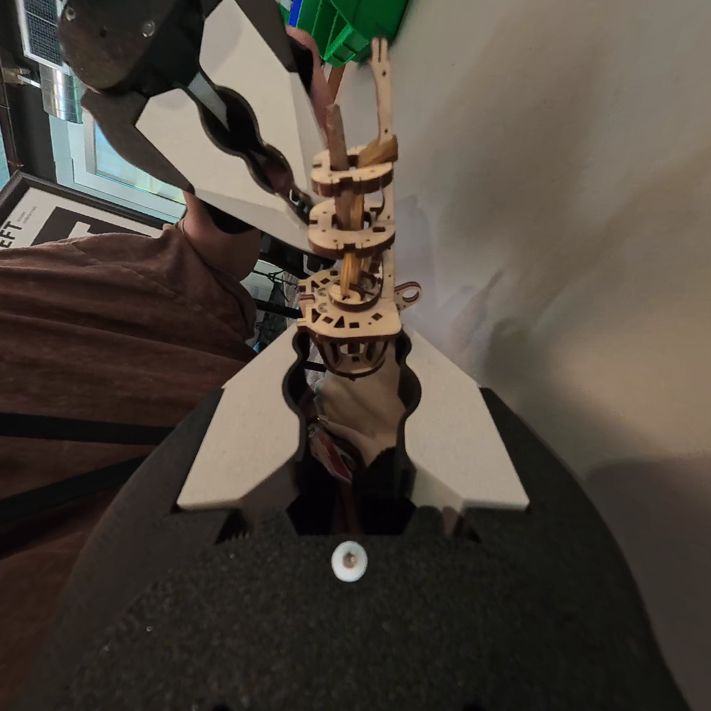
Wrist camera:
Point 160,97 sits 12 cm from the camera.
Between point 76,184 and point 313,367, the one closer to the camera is point 313,367.
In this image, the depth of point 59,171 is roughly 384 cm.
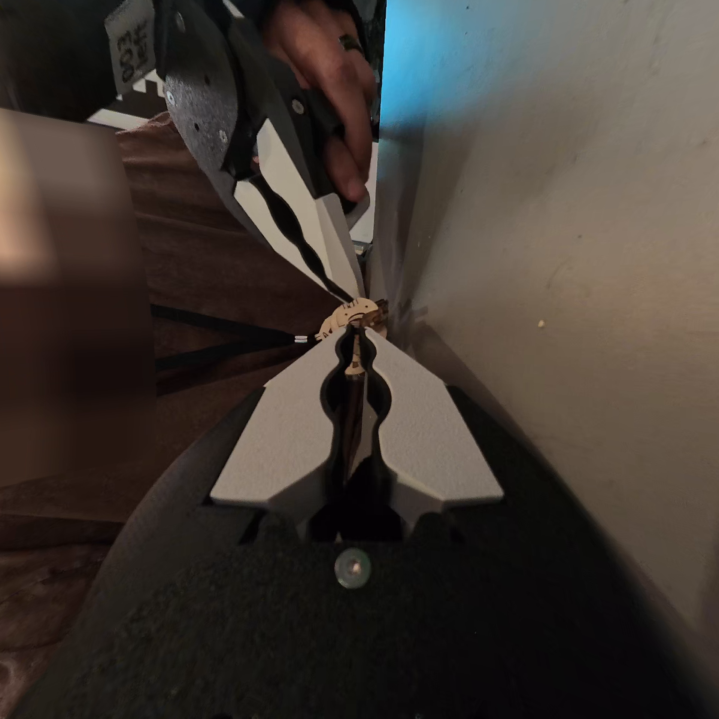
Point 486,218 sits 11 cm from the camera.
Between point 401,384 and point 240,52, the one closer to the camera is point 401,384.
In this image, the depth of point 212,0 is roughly 13 cm.
